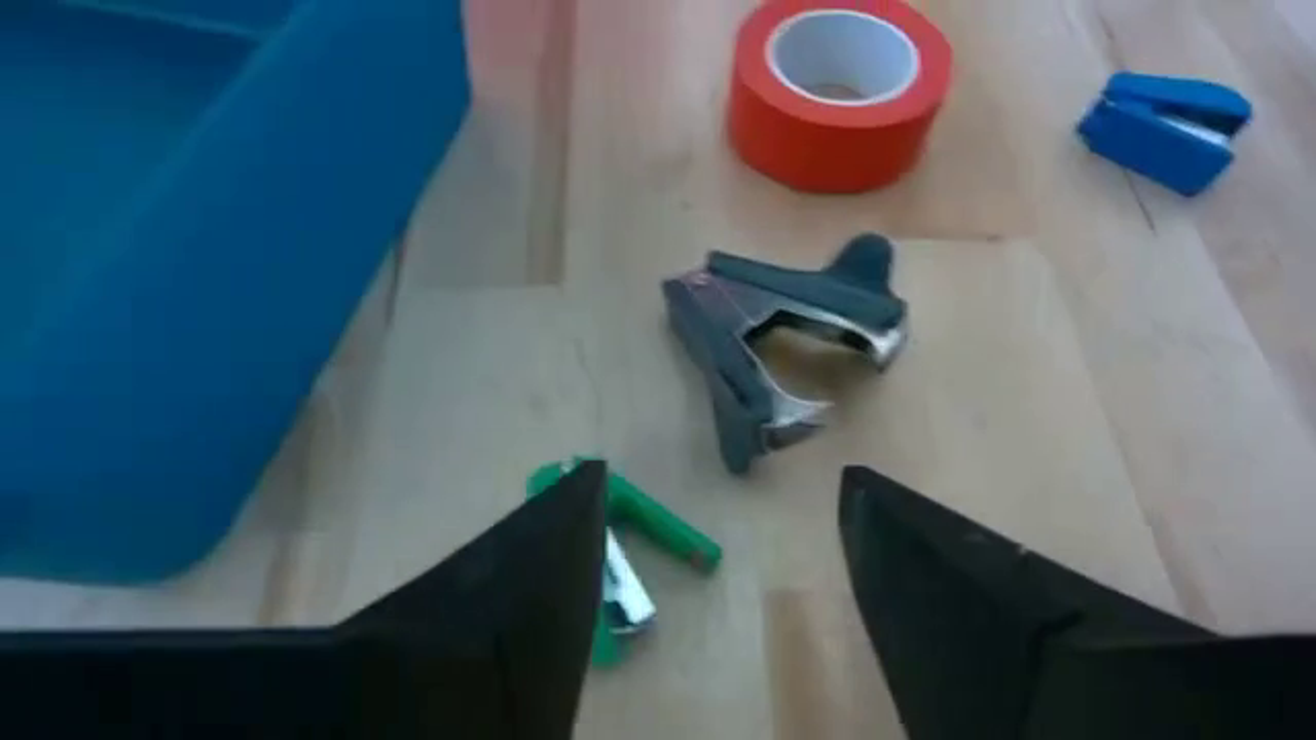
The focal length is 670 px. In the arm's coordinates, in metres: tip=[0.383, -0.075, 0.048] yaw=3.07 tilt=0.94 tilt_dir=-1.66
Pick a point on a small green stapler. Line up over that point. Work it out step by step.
Small green stapler: at (656, 537)
Spot straight below the gripper: (708, 563)
Offset right in the image ≈ -0.010 m
Offset up in the image ≈ 0.005 m
Image right, in the arm's axes = (cos(yaw), sin(yaw)) = (cos(3.07), sin(3.07)) = (-0.997, 0.072)
Image up, in the arm's axes = (-sin(yaw), cos(yaw)) = (-0.072, -0.997)
Move = offset right × image right + offset up × image up = -0.010 × (-0.997, 0.072) + 0.005 × (-0.072, -0.997) = (0.010, -0.006) m
Goal = tip + move = (0.383, -0.075) + (0.010, -0.006) = (0.393, -0.081) m
Distance to move = √(0.010² + (-0.006)²) = 0.012 m
Lined up to begin with (within 0.02 m)? 0.012 < 0.02, so yes
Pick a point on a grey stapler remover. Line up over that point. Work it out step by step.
Grey stapler remover: at (722, 346)
Spot straight below the gripper: (708, 563)
Offset right in the image ≈ 0.003 m
Offset up in the image ≈ 0.042 m
Image right, in the arm's axes = (cos(yaw), sin(yaw)) = (cos(3.07), sin(3.07)) = (-0.997, 0.072)
Image up, in the arm's axes = (-sin(yaw), cos(yaw)) = (-0.072, -0.997)
Move = offset right × image right + offset up × image up = 0.003 × (-0.997, 0.072) + 0.042 × (-0.072, -0.997) = (-0.006, -0.042) m
Goal = tip + move = (0.383, -0.075) + (-0.006, -0.042) = (0.377, -0.117) m
Distance to move = √((-0.006)² + (-0.042)²) = 0.042 m
Lined up to begin with (within 0.02 m)? 0.042 ≥ 0.02, so no
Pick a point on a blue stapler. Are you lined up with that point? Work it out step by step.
Blue stapler: at (1168, 126)
Spot straight below the gripper: (708, 563)
Offset right in the image ≈ 0.132 m
Offset up in the image ≈ 0.117 m
Image right, in the arm's axes = (cos(yaw), sin(yaw)) = (cos(3.07), sin(3.07)) = (-0.997, 0.072)
Image up, in the arm's axes = (-sin(yaw), cos(yaw)) = (-0.072, -0.997)
Move = offset right × image right + offset up × image up = 0.132 × (-0.997, 0.072) + 0.117 × (-0.072, -0.997) = (-0.140, -0.107) m
Goal = tip + move = (0.383, -0.075) + (-0.140, -0.107) = (0.243, -0.182) m
Distance to move = √((-0.140)² + (-0.107)²) = 0.176 m
Lined up (within 0.02 m)? 0.176 ≥ 0.02, so no
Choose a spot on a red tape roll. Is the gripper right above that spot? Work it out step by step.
Red tape roll: at (839, 70)
Spot straight below the gripper: (708, 563)
Offset right in the image ≈ 0.043 m
Offset up in the image ≈ 0.143 m
Image right, in the arm's axes = (cos(yaw), sin(yaw)) = (cos(3.07), sin(3.07)) = (-0.997, 0.072)
Image up, in the arm's axes = (-sin(yaw), cos(yaw)) = (-0.072, -0.997)
Move = offset right × image right + offset up × image up = 0.043 × (-0.997, 0.072) + 0.143 × (-0.072, -0.997) = (-0.053, -0.139) m
Goal = tip + move = (0.383, -0.075) + (-0.053, -0.139) = (0.330, -0.214) m
Distance to move = √((-0.053)² + (-0.139)²) = 0.149 m
Lined up (within 0.02 m)? 0.149 ≥ 0.02, so no
